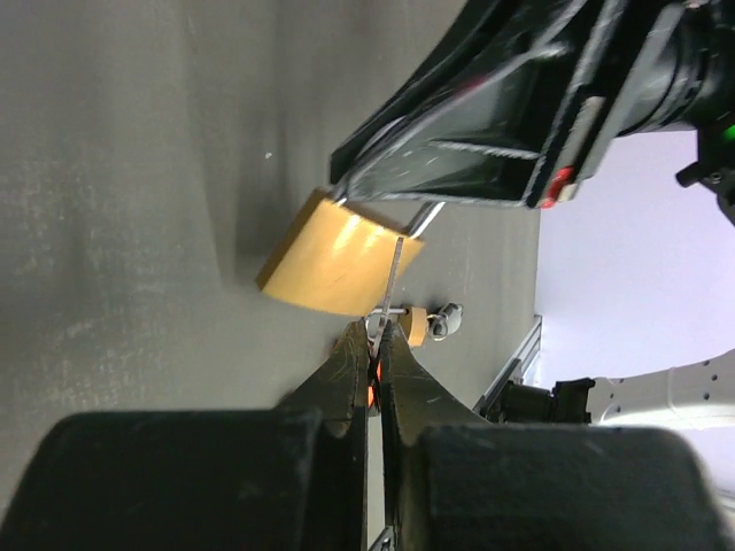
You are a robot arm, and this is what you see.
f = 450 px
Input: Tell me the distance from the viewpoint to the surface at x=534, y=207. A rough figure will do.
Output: About 19 centimeters.
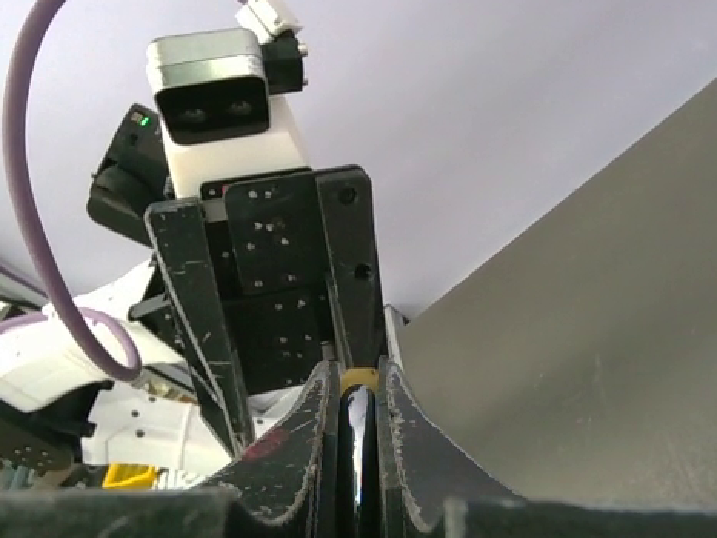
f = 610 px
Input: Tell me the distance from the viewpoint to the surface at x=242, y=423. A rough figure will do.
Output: About 23 centimeters.
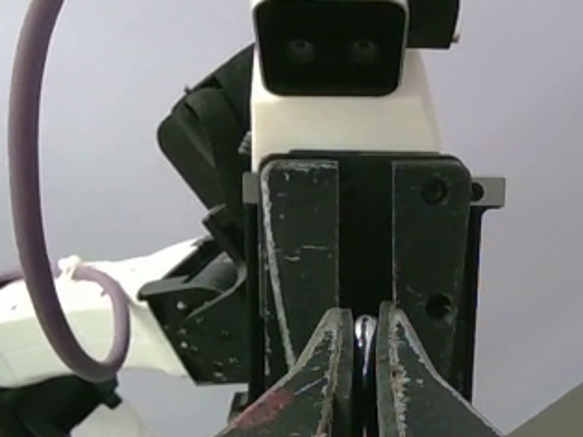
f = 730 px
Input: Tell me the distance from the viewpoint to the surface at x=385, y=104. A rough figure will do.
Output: About 22 centimeters.
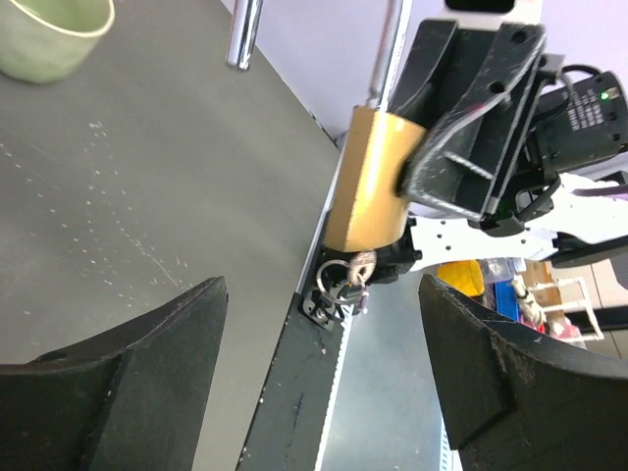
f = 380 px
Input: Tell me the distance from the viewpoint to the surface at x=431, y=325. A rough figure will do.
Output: About 13 centimeters.
